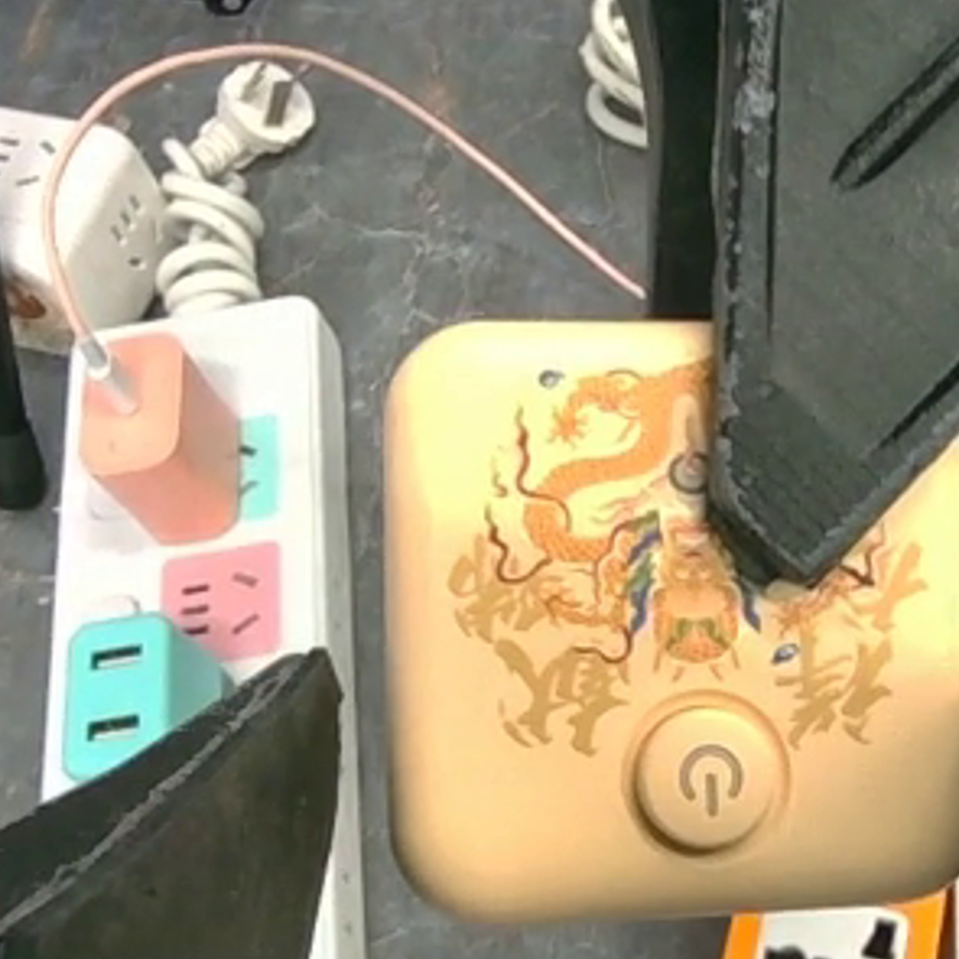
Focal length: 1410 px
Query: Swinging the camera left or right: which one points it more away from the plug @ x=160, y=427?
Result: right
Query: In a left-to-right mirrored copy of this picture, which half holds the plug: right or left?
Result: right
